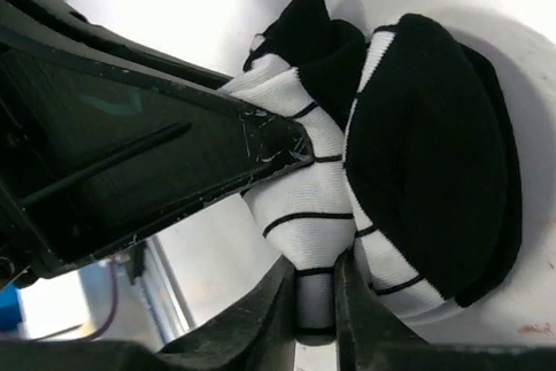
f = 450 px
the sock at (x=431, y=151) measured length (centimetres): 7.5
